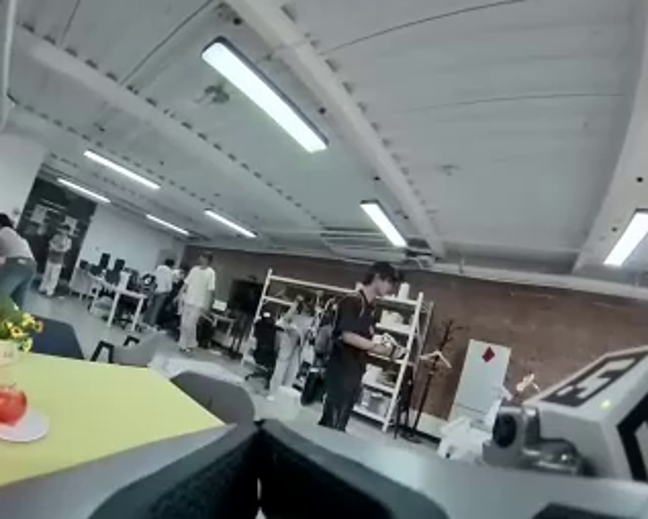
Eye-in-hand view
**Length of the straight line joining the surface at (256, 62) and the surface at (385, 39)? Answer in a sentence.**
They're about 97 cm apart.

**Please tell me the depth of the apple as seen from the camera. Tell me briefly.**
Depth: 34 cm.

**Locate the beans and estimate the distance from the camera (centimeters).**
No beans in view, so I can't say.

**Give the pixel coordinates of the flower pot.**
(1, 334)

